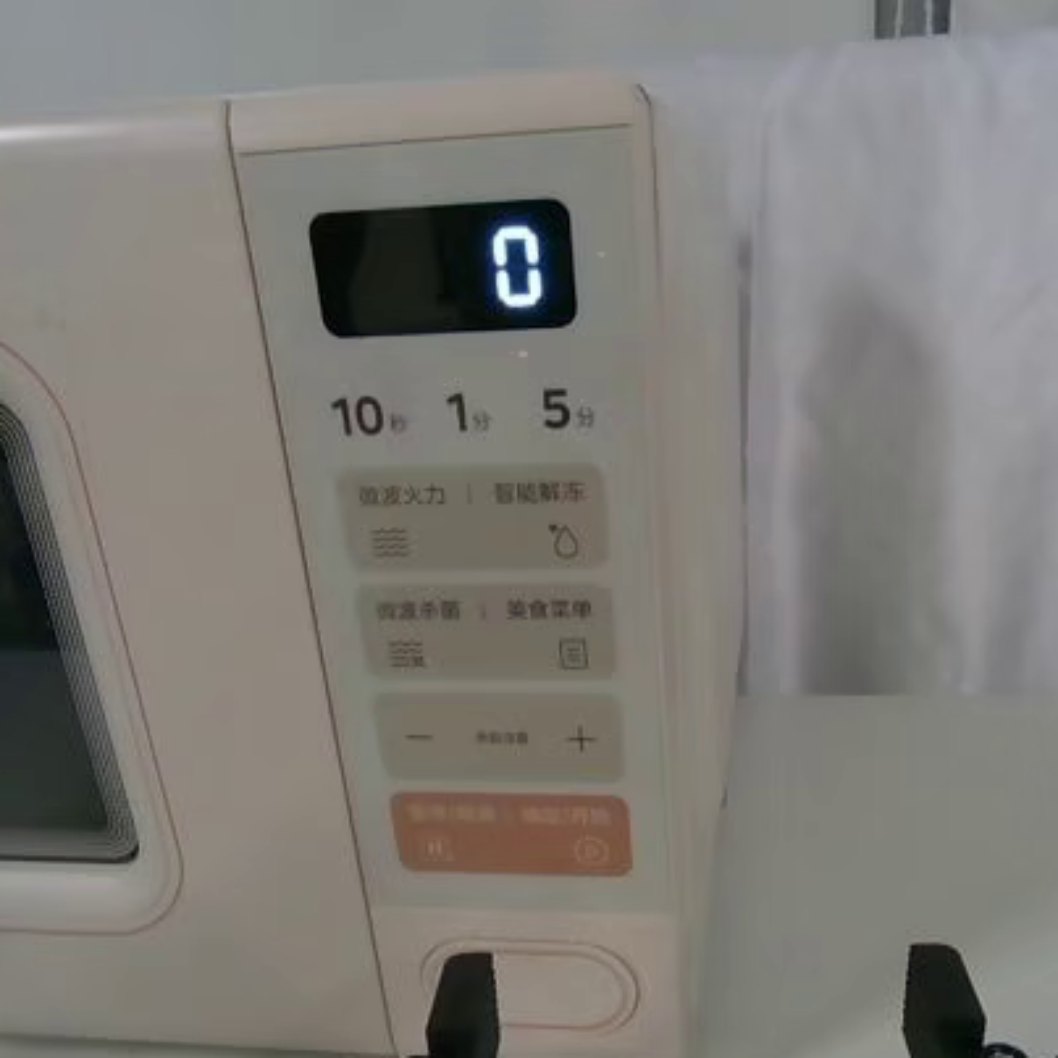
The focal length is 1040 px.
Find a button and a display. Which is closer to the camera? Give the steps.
Button: at (434, 736), depth: about 24.5 cm
Display: at (486, 263), depth: about 20.3 cm
Compare the depths: 20.3 < 24.5
Closer: display
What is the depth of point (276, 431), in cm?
22.1
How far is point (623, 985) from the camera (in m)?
0.268
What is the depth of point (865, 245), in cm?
51.6
